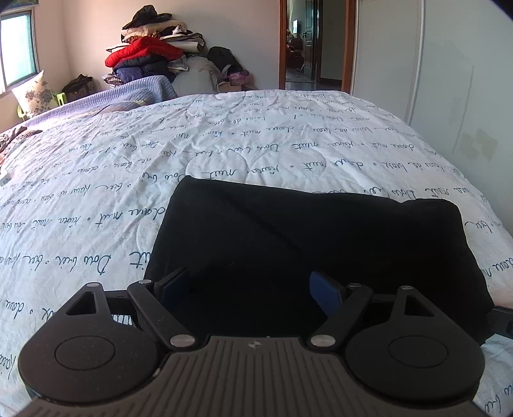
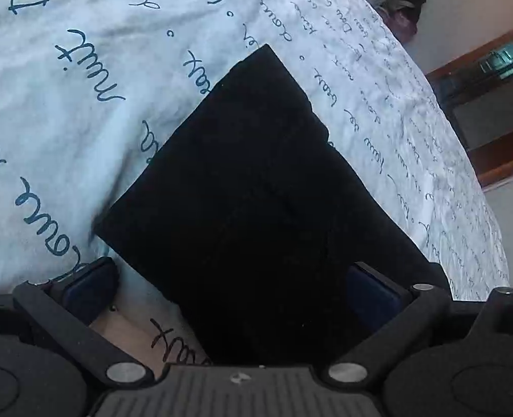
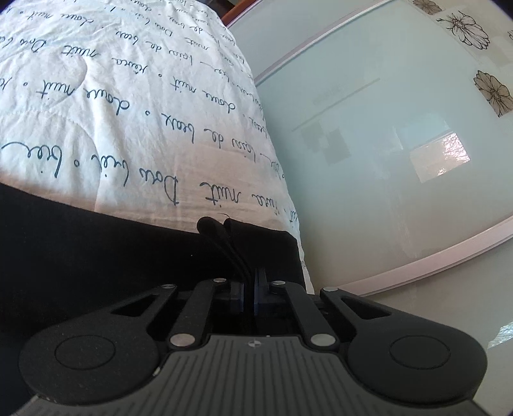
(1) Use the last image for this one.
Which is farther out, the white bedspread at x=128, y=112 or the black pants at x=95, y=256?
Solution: The white bedspread
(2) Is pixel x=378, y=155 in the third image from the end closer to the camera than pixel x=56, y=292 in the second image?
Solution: No
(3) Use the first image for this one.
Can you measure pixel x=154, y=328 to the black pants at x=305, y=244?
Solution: Roughly 14.5 cm
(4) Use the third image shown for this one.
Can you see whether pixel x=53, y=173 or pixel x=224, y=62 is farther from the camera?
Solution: Pixel x=224, y=62
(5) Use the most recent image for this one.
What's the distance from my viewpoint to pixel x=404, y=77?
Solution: Roughly 43.9 cm
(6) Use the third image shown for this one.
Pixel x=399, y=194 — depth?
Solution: Roughly 44.3 cm
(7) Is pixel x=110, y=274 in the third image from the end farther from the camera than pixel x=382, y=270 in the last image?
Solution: No
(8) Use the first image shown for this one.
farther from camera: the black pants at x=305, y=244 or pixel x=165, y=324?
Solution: The black pants at x=305, y=244
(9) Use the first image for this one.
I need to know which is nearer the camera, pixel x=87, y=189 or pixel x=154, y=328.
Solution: Pixel x=154, y=328
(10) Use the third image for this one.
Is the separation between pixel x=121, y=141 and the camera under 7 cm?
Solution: No
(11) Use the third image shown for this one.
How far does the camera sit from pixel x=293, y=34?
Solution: Roughly 73.2 cm
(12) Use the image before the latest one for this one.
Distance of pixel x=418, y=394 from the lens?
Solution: Roughly 5.6 cm
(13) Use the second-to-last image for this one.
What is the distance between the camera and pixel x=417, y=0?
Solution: Roughly 205.8 cm
